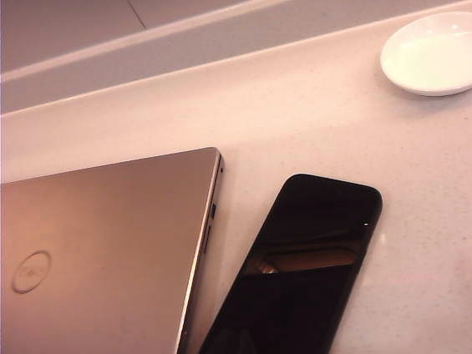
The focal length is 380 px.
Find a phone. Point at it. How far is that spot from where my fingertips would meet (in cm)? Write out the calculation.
Where the fingertips would meet: at (236, 346), depth ≈ 9.6 cm
Phone: at (292, 285), depth ≈ 25.8 cm
Forward = object depth − fingertip depth = 25.8 − 9.6 = 16.2 cm
Right of the fingertips ≈ 2.3 cm
Down from the fingertips ≈ 2.1 cm
Distance = √(forward² + right² + down²) = √(16.2² + 2.3² + 2.1²) = 16.5 cm
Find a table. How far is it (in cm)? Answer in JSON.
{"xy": [434, 251], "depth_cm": 25.2}
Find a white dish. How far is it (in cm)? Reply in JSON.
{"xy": [444, 52], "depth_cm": 34.0}
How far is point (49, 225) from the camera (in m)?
0.360
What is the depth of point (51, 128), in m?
0.506
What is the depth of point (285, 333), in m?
0.242
